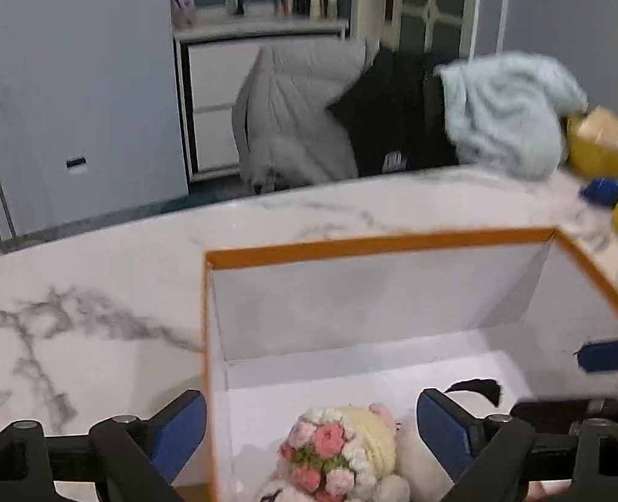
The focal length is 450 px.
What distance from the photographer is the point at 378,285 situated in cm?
35.8

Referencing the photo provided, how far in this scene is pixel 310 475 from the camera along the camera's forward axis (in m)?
0.227

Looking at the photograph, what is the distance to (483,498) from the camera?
64 millimetres

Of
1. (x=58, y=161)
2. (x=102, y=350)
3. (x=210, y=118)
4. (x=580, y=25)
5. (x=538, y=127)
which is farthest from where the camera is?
(x=210, y=118)

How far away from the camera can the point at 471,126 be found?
0.747 meters

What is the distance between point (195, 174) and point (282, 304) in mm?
1823

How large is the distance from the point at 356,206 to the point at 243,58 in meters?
1.484

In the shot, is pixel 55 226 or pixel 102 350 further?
pixel 55 226

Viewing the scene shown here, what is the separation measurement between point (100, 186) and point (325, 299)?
1759 mm

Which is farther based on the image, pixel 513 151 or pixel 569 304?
pixel 513 151

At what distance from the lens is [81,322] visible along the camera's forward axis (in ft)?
1.356

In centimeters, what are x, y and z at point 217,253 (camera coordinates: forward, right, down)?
(31.5, -6.4, 0.1)

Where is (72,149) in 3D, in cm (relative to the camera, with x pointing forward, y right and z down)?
(167.1, -97.7, -43.6)

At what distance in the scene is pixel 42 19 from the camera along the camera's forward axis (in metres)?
1.327

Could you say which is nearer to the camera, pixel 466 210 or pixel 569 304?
pixel 569 304

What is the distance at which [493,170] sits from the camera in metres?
0.721

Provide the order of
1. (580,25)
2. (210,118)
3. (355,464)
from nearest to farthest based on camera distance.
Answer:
(355,464), (580,25), (210,118)

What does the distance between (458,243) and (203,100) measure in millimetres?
1748

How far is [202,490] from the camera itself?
275mm

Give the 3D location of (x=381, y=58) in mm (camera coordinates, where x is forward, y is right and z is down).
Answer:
(896, 152, -411)

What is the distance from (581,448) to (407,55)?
0.943 metres

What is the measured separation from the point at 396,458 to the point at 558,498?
213 mm

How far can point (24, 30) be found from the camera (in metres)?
1.315
